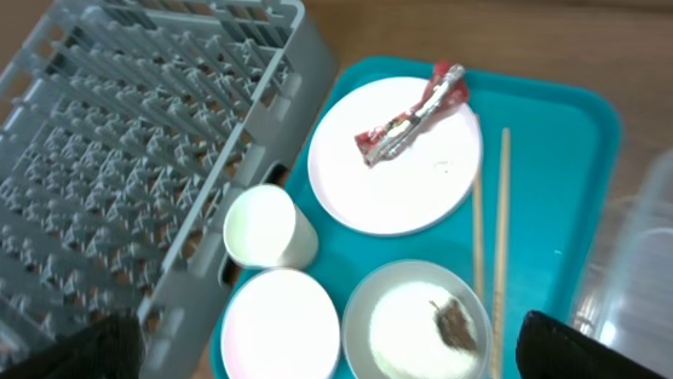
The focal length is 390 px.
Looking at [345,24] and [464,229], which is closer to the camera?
[464,229]

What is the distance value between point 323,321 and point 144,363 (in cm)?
17.8

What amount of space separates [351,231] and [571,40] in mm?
313

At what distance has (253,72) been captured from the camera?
53.5 cm

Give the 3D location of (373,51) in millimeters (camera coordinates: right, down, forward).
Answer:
(47, -177, 503)

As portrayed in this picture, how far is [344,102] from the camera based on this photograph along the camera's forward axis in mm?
453

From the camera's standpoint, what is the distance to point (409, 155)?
1.386ft

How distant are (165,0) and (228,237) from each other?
1.298 feet

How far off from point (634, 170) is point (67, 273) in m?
0.643

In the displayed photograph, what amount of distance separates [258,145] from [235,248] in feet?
0.389

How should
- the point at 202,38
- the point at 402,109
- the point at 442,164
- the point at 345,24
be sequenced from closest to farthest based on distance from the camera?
the point at 442,164, the point at 402,109, the point at 345,24, the point at 202,38

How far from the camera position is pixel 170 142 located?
53.1cm

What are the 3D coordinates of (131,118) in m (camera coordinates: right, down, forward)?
(-0.311, -0.108, 0.585)

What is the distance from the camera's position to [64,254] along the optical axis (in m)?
0.506

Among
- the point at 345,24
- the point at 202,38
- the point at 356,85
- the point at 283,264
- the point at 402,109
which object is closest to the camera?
the point at 283,264

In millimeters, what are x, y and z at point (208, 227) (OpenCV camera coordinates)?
(-131, 39, 400)

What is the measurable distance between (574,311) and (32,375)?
0.366 meters

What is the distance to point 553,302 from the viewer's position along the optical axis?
334 millimetres

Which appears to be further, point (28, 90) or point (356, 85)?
point (28, 90)

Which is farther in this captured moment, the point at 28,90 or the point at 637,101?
the point at 28,90

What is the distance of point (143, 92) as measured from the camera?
23.83 inches

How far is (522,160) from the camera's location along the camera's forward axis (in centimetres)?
38.8

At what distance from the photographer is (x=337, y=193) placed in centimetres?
42.9
